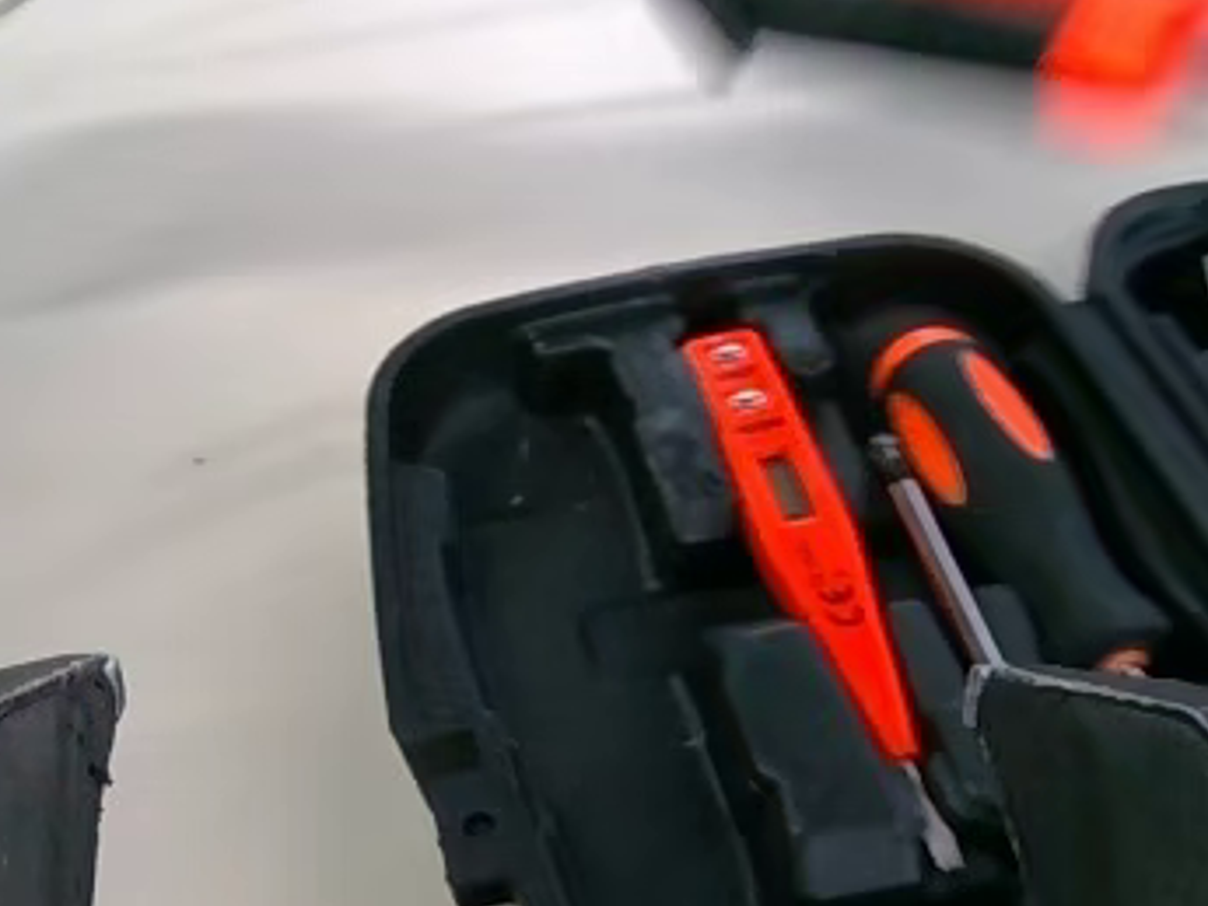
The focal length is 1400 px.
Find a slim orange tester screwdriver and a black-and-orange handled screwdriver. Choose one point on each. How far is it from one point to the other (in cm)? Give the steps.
Slim orange tester screwdriver: at (796, 533), depth ≈ 24.0 cm
Black-and-orange handled screwdriver: at (1010, 505), depth ≈ 24.0 cm
Difference across the image ≈ 3.8 cm
Depth difference = 24.0 − 24.0 = 0.0 cm
Total distance = √(difference across the image² + depth difference²) = √(3.8² + 0.0²) = 3.8 cm
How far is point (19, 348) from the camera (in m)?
0.327
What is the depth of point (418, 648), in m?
0.225
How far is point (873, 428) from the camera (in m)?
0.265
